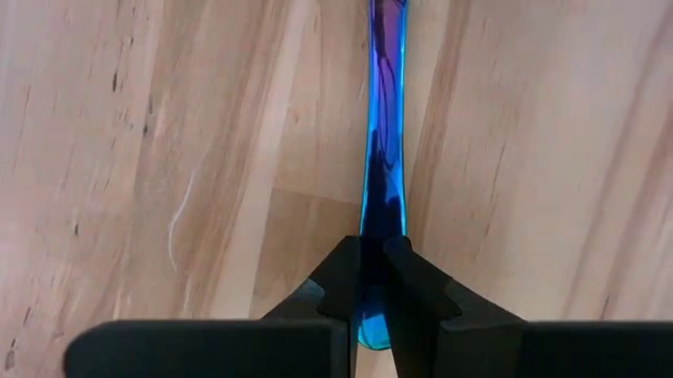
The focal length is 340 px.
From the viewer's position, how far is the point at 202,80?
0.351 feet

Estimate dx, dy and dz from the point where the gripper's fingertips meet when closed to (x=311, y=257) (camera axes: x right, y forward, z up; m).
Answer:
(-0.019, 0.003, -0.002)

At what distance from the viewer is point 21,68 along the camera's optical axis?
10.5cm

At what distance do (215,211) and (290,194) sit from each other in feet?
0.082

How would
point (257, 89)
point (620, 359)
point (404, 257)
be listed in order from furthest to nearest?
point (257, 89) → point (404, 257) → point (620, 359)

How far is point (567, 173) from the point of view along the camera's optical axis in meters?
0.113

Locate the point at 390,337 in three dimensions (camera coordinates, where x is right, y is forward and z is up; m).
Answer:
(0.013, 0.087, -0.037)

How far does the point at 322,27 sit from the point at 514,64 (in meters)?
0.063

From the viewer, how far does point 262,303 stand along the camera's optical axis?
0.113m

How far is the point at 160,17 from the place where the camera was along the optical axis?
10.5 cm

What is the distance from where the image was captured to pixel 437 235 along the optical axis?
0.370ft

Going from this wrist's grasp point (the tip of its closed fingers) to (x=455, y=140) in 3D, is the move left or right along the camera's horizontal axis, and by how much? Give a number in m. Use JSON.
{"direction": "right", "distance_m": 0.028}

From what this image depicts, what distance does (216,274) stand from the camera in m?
0.112

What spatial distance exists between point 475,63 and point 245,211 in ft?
0.290

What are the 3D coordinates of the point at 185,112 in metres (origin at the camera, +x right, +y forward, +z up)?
(-0.049, 0.108, 0.025)

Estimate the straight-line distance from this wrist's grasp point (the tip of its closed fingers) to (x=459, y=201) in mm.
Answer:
34

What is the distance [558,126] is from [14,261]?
0.183 metres

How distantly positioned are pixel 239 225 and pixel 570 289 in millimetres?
114

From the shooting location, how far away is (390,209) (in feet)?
0.354

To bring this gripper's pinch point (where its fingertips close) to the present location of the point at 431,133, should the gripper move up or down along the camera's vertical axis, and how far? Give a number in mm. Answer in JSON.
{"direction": "up", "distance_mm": 38}

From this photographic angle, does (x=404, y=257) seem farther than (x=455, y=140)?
No

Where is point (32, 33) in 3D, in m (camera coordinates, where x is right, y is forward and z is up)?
(-0.095, 0.104, 0.049)

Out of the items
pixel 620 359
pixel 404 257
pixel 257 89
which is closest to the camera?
pixel 620 359

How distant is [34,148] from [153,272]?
54 mm

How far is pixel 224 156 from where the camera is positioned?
0.357 feet

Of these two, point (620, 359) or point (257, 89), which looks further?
point (257, 89)

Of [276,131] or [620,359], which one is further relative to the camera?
[276,131]
